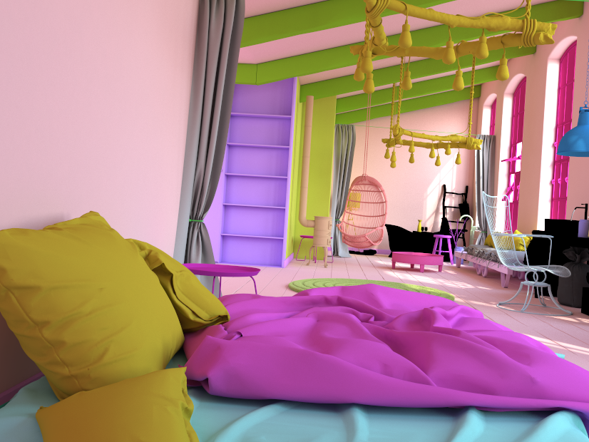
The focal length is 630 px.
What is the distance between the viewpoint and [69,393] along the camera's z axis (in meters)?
2.03

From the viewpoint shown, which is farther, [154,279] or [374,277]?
[374,277]

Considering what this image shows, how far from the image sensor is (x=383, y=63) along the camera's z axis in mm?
10450

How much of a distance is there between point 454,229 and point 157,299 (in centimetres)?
1268

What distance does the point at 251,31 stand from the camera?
22.6ft

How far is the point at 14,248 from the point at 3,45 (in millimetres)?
813

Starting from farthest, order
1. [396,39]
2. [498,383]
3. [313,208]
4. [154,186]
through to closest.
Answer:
[313,208], [396,39], [154,186], [498,383]

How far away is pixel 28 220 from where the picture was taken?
257 cm

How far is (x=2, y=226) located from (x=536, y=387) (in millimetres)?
2026

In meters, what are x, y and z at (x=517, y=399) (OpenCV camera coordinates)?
(0.75, 0.60, 2.15)

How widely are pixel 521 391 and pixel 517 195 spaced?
10324mm

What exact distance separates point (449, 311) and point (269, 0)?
15.0 ft

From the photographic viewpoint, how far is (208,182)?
5.15 m

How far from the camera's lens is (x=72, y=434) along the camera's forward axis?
5.49ft

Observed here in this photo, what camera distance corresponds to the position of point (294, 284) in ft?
23.7

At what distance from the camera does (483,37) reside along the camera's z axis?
4892mm

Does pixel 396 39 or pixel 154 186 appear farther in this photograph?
pixel 396 39

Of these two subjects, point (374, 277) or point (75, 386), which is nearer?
point (75, 386)

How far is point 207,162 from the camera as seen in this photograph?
5178 millimetres

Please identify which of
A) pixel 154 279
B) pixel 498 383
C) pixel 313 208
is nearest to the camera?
pixel 498 383

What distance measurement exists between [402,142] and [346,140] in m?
2.42

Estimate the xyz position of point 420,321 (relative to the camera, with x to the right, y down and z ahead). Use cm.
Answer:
(57, 45, 286)

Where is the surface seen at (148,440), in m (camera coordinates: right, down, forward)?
(-0.37, 0.56, 1.61)
